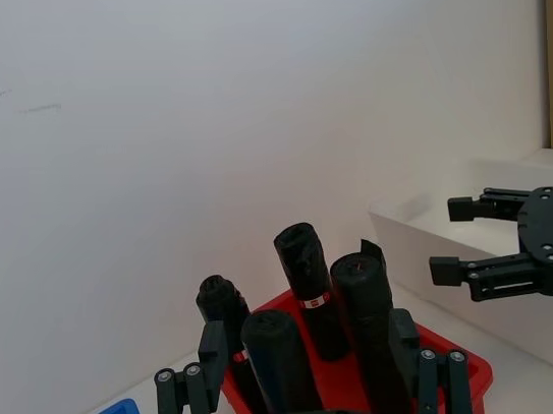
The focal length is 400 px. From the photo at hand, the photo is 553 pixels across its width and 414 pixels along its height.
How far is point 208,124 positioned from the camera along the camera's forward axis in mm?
498

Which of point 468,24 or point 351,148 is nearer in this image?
point 351,148

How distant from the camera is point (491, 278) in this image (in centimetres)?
23.2

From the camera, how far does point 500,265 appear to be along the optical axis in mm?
234

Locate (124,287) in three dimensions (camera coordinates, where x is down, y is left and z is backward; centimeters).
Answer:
(9.7, 18.3, -49.2)

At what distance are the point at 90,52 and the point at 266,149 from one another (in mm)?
233

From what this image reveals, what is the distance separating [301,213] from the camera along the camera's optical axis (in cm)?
58.6

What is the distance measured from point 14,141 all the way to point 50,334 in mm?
217

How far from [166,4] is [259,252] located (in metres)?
0.332

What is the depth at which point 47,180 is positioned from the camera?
432 millimetres

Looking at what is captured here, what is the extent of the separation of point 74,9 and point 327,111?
329 mm

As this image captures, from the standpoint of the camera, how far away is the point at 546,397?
1.136 feet

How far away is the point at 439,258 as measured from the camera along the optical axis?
10.20 inches

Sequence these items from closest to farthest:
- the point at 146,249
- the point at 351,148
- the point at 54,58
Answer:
the point at 54,58, the point at 146,249, the point at 351,148

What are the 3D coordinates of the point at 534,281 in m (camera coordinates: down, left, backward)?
(0.043, -0.148, -0.225)

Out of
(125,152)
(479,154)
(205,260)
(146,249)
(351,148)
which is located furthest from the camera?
(479,154)

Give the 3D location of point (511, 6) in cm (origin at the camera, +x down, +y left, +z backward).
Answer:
(-36.1, -42.4, -69.2)

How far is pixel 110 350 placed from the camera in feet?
1.638

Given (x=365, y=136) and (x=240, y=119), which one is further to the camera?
(x=365, y=136)

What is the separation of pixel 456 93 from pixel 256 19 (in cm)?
38.3

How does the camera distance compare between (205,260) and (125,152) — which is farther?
(205,260)

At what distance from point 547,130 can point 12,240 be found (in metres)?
0.947

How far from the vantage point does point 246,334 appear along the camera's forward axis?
0.926ft
